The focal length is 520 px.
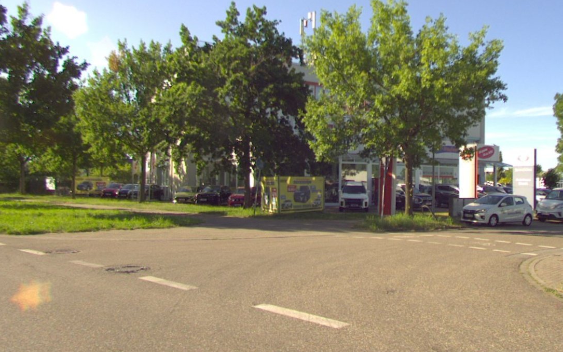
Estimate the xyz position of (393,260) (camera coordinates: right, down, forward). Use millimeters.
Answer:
(2557, 1867, 11603)

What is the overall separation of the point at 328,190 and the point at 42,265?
61.1ft

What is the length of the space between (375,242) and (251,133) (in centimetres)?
1193

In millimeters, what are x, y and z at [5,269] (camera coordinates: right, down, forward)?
(-5018, 1660, 10026)

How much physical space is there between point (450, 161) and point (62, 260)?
3775 centimetres

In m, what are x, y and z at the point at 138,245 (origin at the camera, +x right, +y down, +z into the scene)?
(-3.94, 1.90, 14.91)

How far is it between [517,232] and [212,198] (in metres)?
22.8

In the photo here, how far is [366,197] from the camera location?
3289cm

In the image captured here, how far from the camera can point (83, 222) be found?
22.7 meters

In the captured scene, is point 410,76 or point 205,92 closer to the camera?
point 410,76

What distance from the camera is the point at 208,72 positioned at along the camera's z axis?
87.9 ft

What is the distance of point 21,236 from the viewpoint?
17600 mm

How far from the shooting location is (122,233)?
1859 cm

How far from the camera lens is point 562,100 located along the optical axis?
95.7ft

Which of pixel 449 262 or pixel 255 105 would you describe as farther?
pixel 255 105

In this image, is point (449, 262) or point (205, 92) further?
point (205, 92)

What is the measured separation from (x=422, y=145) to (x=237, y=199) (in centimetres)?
1885

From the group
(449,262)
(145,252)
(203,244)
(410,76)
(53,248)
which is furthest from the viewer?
(410,76)

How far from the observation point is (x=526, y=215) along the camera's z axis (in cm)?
2378

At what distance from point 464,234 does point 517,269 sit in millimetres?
9093

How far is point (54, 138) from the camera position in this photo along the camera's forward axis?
2641 cm

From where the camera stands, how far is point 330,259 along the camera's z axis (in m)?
11.6

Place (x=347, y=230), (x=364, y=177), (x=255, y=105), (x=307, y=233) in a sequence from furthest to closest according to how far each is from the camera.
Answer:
1. (x=364, y=177)
2. (x=255, y=105)
3. (x=347, y=230)
4. (x=307, y=233)
